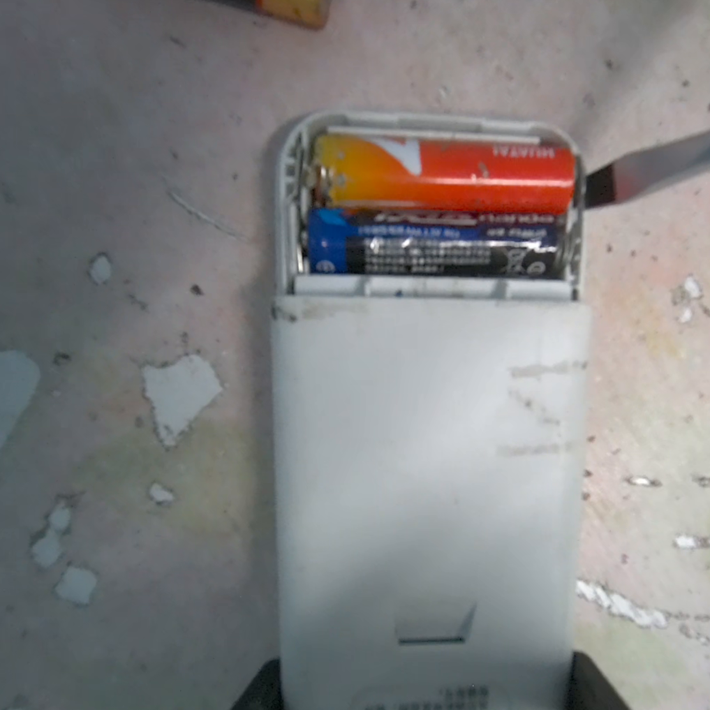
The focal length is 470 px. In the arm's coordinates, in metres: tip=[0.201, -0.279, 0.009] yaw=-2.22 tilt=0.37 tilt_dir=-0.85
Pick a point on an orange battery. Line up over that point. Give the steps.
Orange battery: pixel (452, 179)
Where the gripper would land: (418, 677)
Gap right in the image ~ 0.004 m
Gap up in the image ~ 0.084 m
Image right, in the arm's axes = (cos(yaw), sin(yaw)) = (cos(-2.22), sin(-2.22)) = (-0.605, -0.797)
Image up, in the arm's axes = (-sin(yaw), cos(yaw)) = (0.797, -0.605)
Move = gap right * image right + gap up * image up = 0.004 * (-0.605, -0.797) + 0.084 * (0.797, -0.605) = (0.065, -0.054) m
Target = tip + move = (0.201, -0.279) + (0.065, -0.054) = (0.266, -0.333) m
Distance to move = sqrt(0.065**2 + (-0.054)**2) = 0.085 m
Lined up already (within 0.02 m)? 0.085 >= 0.02, so no
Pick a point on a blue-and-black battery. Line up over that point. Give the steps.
Blue-and-black battery: pixel (434, 248)
Where the gripper would land: (418, 677)
Gap right in the image ~ 0.002 m
Gap up in the image ~ 0.075 m
Image right, in the arm's axes = (cos(yaw), sin(yaw)) = (cos(-2.22), sin(-2.22)) = (-0.605, -0.797)
Image up, in the arm's axes = (-sin(yaw), cos(yaw)) = (0.797, -0.605)
Move = gap right * image right + gap up * image up = 0.002 * (-0.605, -0.797) + 0.075 * (0.797, -0.605) = (0.059, -0.047) m
Target = tip + move = (0.201, -0.279) + (0.059, -0.047) = (0.260, -0.326) m
Distance to move = sqrt(0.059**2 + (-0.047)**2) = 0.075 m
Lined up already (within 0.02 m)? 0.075 >= 0.02, so no
